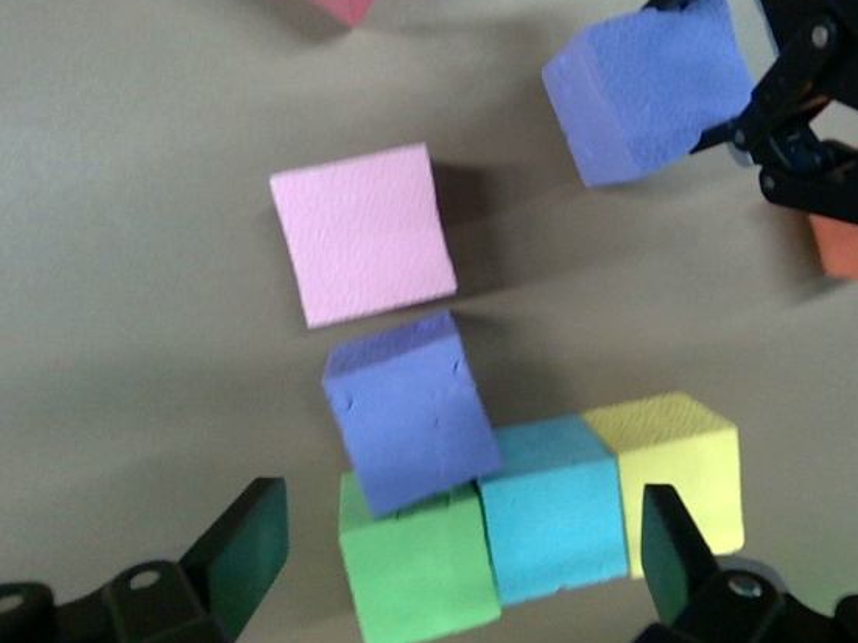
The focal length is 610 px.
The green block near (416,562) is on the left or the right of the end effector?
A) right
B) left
B) left
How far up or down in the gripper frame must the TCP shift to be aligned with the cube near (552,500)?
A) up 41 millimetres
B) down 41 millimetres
B) down 41 millimetres
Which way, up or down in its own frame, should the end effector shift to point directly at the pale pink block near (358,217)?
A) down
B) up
B) up
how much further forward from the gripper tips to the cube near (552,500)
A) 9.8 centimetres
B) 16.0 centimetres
A) 9.8 centimetres
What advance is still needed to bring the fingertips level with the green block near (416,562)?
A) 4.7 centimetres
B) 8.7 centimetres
B) 8.7 centimetres
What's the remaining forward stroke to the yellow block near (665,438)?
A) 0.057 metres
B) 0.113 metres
B) 0.113 metres
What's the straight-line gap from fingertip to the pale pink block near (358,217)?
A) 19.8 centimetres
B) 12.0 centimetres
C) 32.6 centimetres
B) 12.0 centimetres
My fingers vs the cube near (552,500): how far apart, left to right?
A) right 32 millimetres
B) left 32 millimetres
A) right 32 millimetres
